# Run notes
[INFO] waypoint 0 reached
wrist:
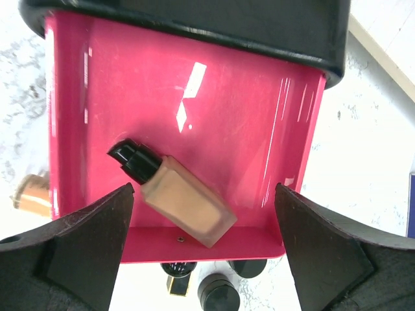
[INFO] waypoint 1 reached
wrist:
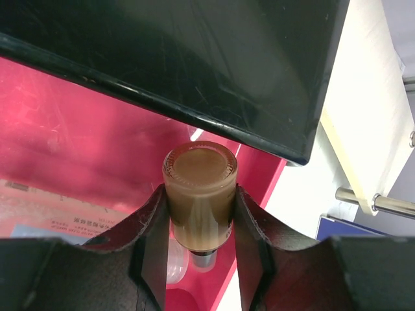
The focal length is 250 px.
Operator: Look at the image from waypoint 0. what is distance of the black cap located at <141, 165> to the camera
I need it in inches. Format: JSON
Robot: {"result_in": 6.5}
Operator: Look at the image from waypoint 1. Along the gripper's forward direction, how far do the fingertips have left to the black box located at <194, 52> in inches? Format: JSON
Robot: {"result_in": 0.4}
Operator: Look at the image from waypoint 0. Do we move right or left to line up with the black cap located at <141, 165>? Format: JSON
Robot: {"result": "left"}
